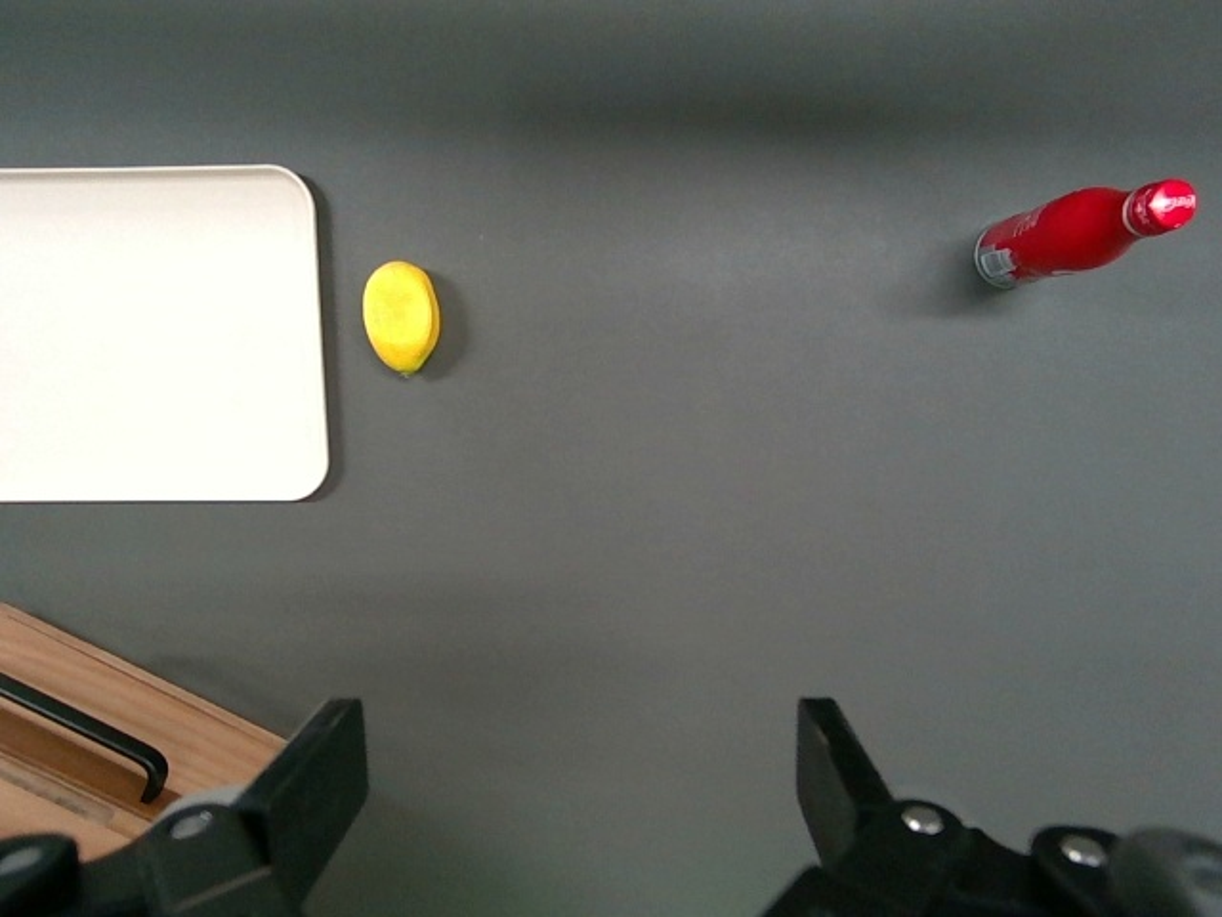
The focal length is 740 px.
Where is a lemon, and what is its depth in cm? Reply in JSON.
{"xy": [401, 300], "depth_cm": 56.3}
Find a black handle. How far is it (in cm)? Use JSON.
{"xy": [20, 692], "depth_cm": 51.5}
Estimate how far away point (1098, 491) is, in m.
0.608
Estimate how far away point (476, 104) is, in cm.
57.7
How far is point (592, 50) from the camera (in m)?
0.571
